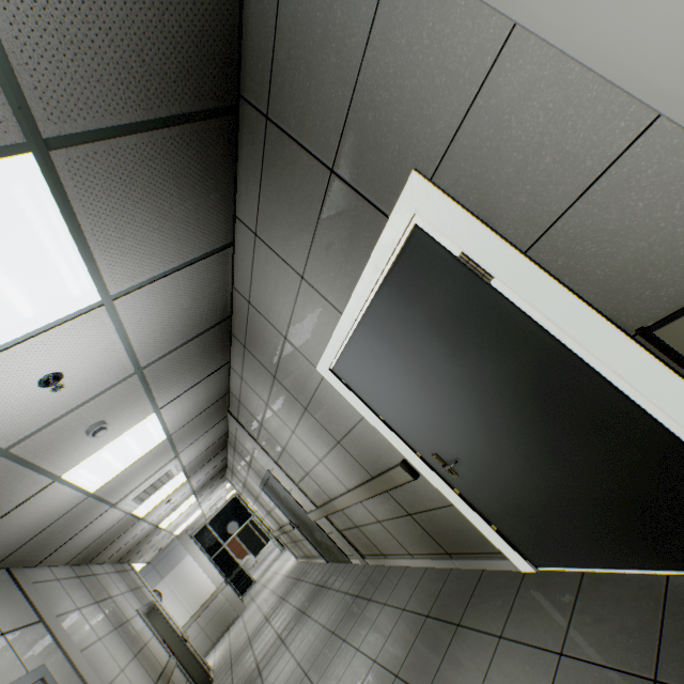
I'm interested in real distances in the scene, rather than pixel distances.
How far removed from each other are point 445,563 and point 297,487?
2.76 meters

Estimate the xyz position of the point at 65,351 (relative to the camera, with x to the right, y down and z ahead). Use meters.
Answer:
(-1.78, 0.06, 2.21)

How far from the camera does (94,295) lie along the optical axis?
2068 millimetres

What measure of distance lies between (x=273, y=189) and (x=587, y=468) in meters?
2.30

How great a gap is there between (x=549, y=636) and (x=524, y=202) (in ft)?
7.87

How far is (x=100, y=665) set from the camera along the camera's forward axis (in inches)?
159

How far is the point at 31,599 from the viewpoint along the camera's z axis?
372 centimetres

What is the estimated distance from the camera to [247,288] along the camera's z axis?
9.91 ft

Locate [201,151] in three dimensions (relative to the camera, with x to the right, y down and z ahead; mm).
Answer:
(-789, -1070, 1919)

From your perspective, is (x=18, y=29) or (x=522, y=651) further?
(x=522, y=651)

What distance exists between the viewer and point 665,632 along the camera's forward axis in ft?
5.09

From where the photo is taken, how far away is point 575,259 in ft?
4.09

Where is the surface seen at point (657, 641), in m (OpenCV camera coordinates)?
(1.43, 1.36, 1.55)

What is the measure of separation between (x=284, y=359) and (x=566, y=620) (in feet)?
8.86

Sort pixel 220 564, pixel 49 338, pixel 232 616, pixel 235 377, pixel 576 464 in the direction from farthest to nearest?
pixel 220 564 → pixel 232 616 → pixel 235 377 → pixel 49 338 → pixel 576 464

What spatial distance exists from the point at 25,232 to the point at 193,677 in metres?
9.92

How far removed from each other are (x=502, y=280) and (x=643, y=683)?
1.84 metres

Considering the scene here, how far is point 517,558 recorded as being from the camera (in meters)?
2.50

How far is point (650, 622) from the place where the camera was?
163 centimetres

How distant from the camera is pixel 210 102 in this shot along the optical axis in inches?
69.1

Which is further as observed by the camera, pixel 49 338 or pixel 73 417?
pixel 73 417

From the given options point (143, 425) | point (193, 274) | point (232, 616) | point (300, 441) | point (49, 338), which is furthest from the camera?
point (232, 616)
